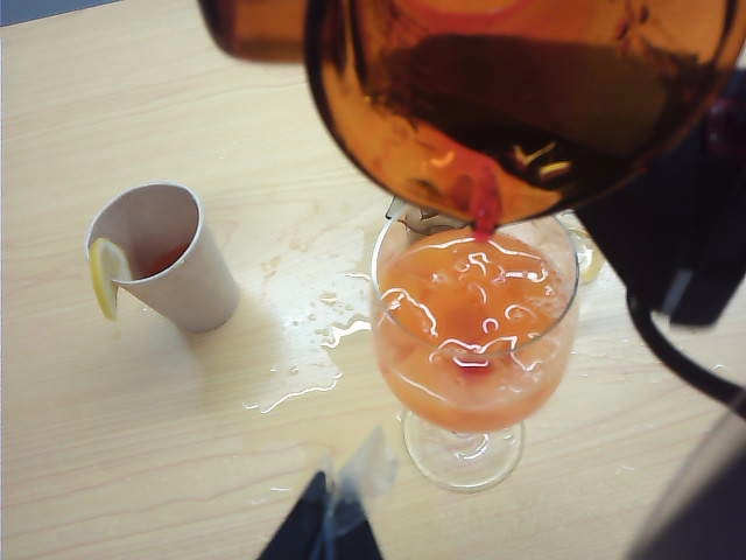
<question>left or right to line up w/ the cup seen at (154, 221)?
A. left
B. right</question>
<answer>A. left</answer>
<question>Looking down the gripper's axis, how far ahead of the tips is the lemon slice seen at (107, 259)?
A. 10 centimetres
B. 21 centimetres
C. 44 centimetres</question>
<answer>B. 21 centimetres</answer>
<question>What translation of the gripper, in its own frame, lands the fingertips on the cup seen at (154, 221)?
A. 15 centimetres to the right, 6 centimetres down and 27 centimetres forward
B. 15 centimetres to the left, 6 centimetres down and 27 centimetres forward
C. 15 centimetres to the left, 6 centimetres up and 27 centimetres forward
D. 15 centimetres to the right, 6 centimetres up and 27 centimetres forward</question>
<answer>B. 15 centimetres to the left, 6 centimetres down and 27 centimetres forward</answer>
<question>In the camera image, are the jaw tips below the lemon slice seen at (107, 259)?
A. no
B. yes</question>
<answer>B. yes</answer>
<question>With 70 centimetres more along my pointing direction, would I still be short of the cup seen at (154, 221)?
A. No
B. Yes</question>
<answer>A. No</answer>
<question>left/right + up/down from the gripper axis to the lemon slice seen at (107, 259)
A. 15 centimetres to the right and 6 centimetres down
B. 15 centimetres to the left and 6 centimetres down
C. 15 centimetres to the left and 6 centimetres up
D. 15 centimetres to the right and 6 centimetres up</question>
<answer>B. 15 centimetres to the left and 6 centimetres down</answer>
